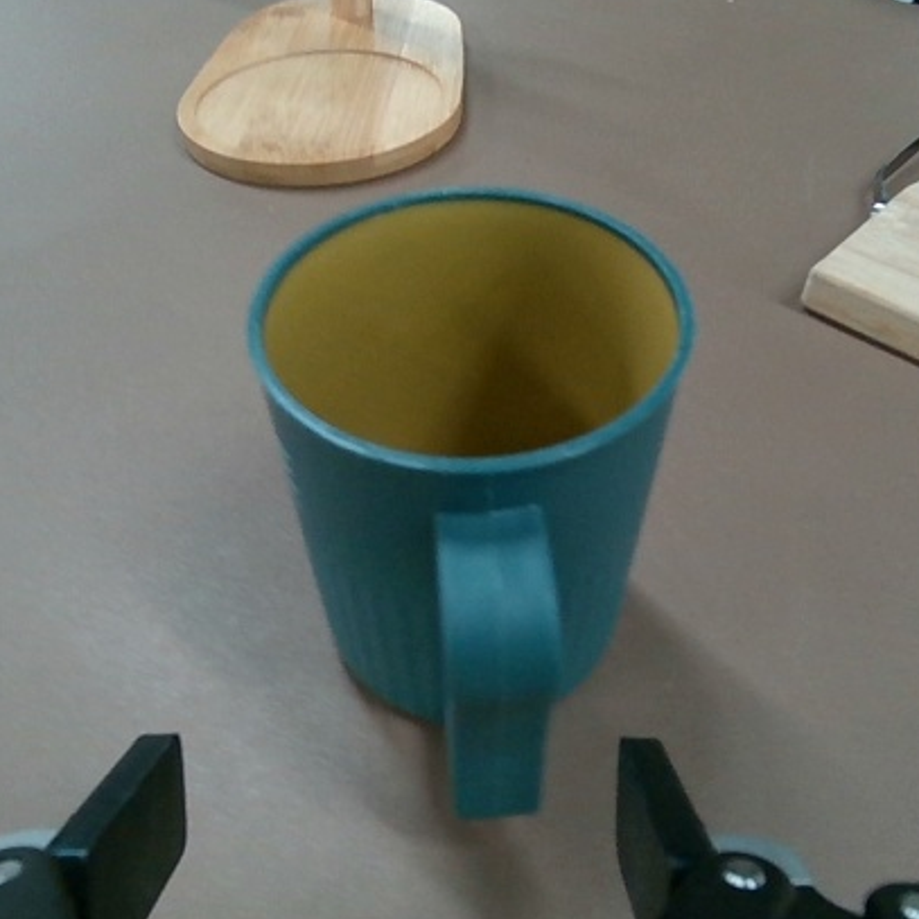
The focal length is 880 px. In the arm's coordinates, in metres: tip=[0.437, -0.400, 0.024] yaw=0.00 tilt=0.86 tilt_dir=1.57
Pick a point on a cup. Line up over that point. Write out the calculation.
Cup: at (470, 482)
Spot straight below the gripper: (408, 862)
Error right in the image: about 0.014 m
Error up in the image: about 0.024 m
Image right, in the arm's axes = (cos(yaw), sin(yaw)) = (cos(0.00), sin(0.00)) = (1.000, 0.000)
Image up, in the arm's axes = (-sin(yaw), cos(yaw)) = (0.000, 1.000)
Move = error right * image right + error up * image up = 0.014 * (1.000, 0.000) + 0.024 * (0.000, 1.000) = (0.014, 0.024) m
New position = tip + move = (0.437, -0.400) + (0.014, 0.024) = (0.451, -0.376) m
Distance to move = sqrt(0.014^2 + 0.024^2) = 0.028 m
Lined up to begin with (within 0.02 m)? 0.028 >= 0.02, so no
